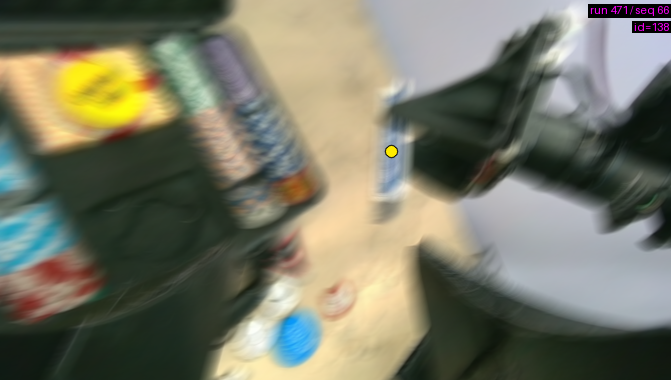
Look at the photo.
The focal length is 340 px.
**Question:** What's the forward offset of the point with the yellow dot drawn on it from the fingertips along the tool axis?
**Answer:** Approx. 4 inches

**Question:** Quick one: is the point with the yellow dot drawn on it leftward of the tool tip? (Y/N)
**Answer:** N

